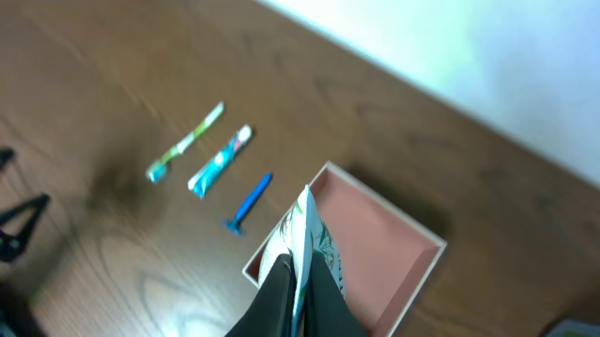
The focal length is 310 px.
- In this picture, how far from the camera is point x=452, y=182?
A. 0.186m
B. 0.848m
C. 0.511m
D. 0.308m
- C
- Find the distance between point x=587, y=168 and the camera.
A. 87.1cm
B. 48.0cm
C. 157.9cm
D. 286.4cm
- B
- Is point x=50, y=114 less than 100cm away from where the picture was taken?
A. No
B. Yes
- B
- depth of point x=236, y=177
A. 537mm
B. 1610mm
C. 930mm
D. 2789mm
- A
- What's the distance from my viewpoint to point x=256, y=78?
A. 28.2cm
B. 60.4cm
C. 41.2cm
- B
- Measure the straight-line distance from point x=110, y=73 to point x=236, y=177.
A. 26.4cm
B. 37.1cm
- B
